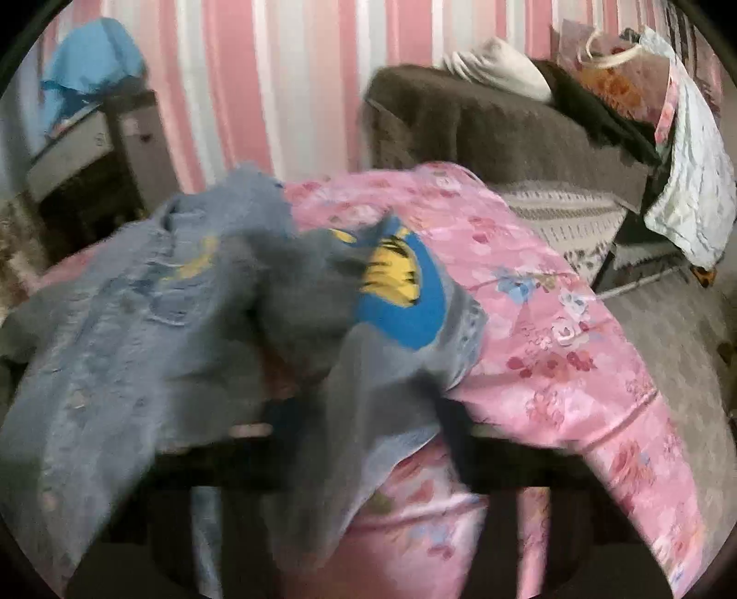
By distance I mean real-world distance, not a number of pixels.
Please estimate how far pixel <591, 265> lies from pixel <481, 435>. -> 0.990 metres
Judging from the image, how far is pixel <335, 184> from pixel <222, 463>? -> 0.424 metres
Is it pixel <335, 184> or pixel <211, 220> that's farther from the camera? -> pixel <335, 184>
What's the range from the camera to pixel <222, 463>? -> 0.061 metres
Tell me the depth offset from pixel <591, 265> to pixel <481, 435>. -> -0.663 metres
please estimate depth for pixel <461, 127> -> 0.398 metres
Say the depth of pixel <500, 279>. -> 0.251 metres
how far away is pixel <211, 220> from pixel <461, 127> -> 0.413 metres
